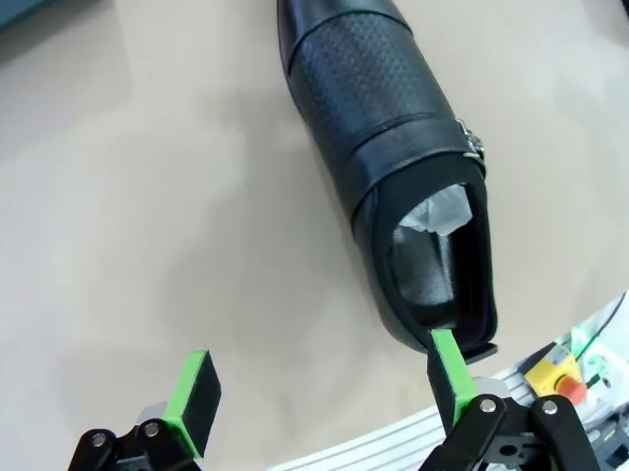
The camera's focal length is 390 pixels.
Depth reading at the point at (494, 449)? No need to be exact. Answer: 83 mm.
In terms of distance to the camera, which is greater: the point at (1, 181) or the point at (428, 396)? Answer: The point at (428, 396).
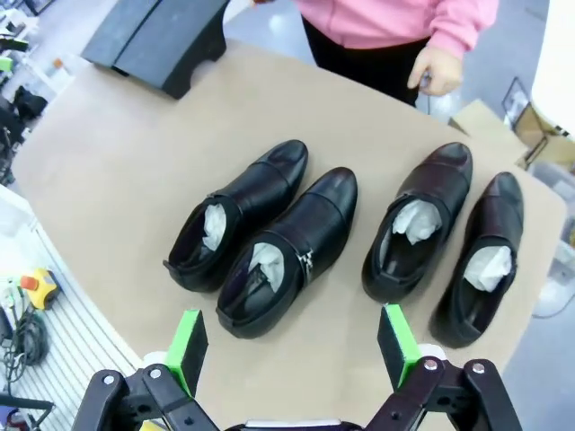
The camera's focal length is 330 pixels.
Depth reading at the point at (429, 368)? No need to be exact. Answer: 88 mm.
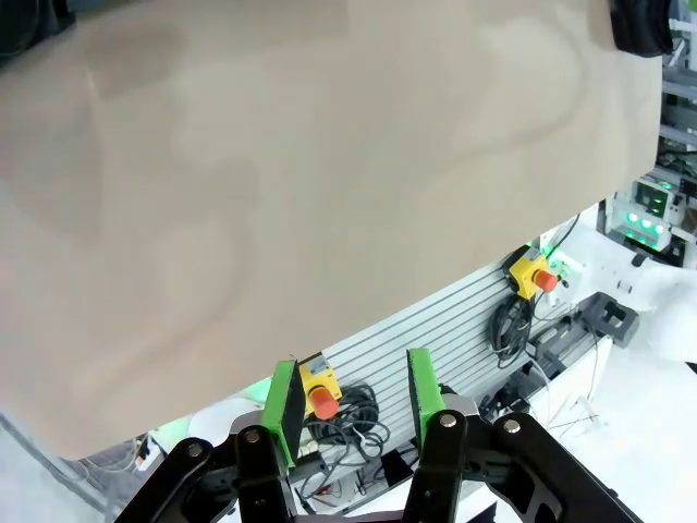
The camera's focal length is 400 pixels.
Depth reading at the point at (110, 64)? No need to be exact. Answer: 231 mm.
